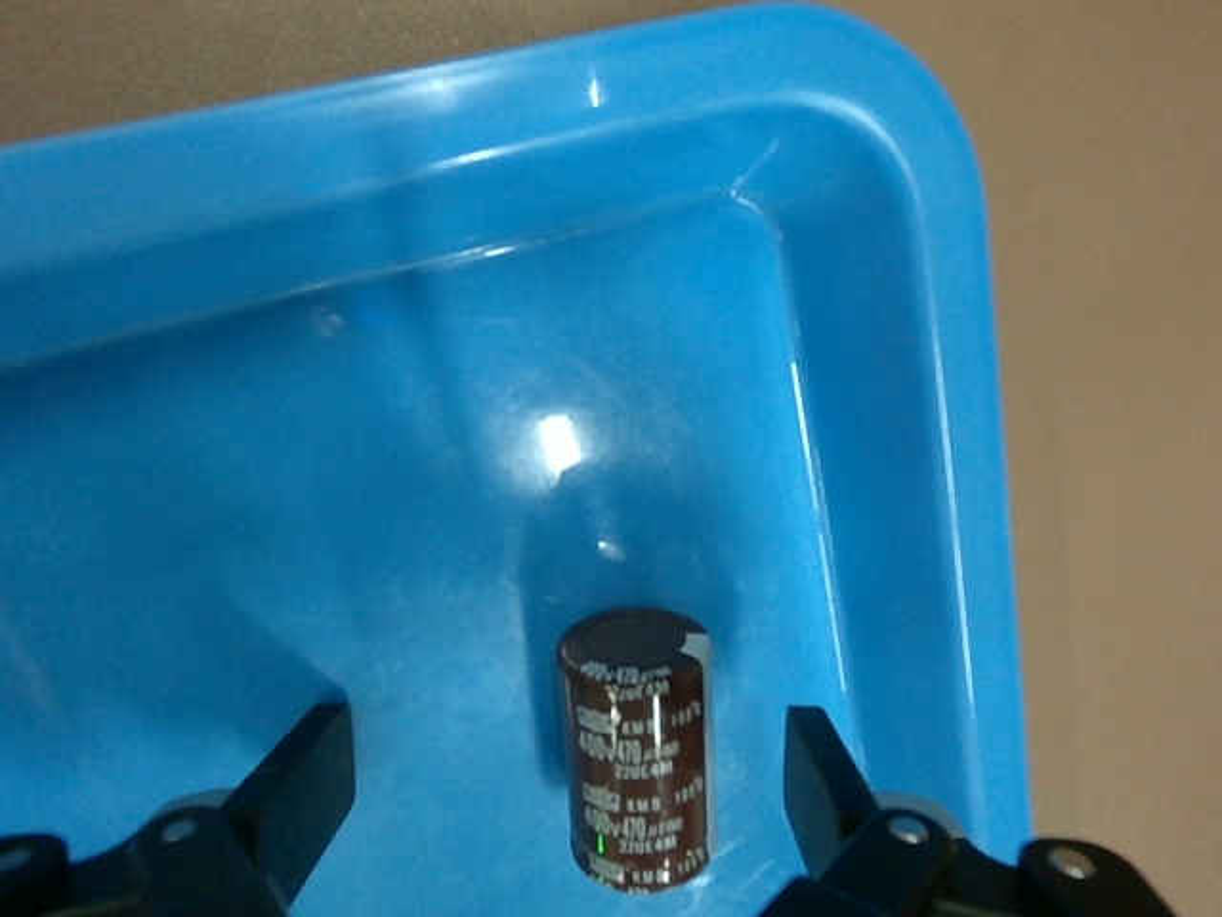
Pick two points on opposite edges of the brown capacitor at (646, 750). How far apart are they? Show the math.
Real size ≈ 2.6 cm
Edges: (569, 752), (709, 749)
Size in pixels = √((709 - 569)² + (752 - 749)²) = 140 px
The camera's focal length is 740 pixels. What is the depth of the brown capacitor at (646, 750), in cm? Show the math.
Distance from the camera = focal length · real size / size in pixels = 740 · 2.6 / 140 = 13.7 cm
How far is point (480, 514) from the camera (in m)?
0.143
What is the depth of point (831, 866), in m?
0.092
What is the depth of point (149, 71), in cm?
11.5
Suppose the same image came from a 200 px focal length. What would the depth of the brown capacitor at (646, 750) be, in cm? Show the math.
Distance from the camera = focal length · real size / size in pixels = 200 · 2.6 / 140 = 3.7 cm
